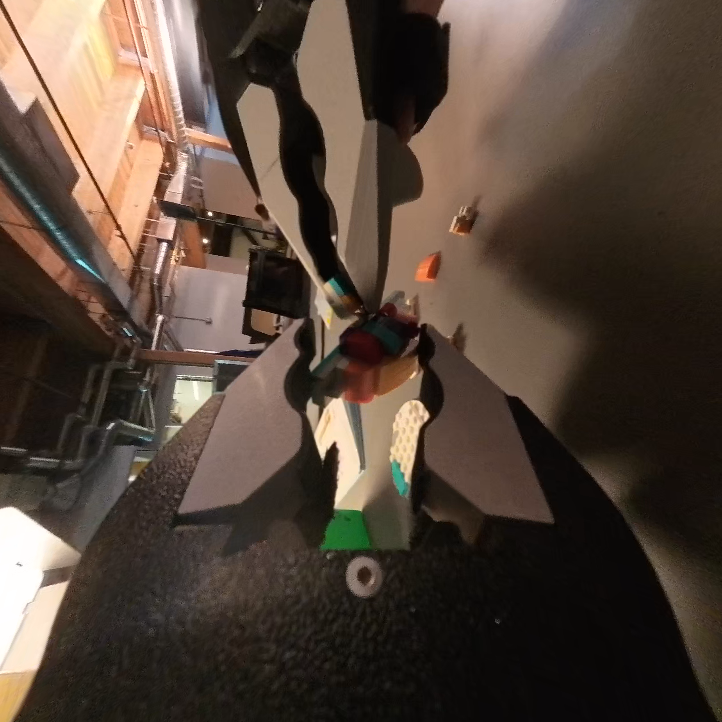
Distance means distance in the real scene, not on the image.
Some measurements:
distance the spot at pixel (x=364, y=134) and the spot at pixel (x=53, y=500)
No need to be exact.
505cm

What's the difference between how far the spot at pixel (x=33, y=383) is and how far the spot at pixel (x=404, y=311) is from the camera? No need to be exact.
313cm

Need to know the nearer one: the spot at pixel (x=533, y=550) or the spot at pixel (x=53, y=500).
the spot at pixel (x=533, y=550)

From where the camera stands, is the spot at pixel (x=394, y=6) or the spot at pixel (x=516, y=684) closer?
the spot at pixel (x=516, y=684)

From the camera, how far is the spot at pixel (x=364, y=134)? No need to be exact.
10cm

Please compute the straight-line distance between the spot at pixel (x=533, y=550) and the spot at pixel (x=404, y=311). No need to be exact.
14cm

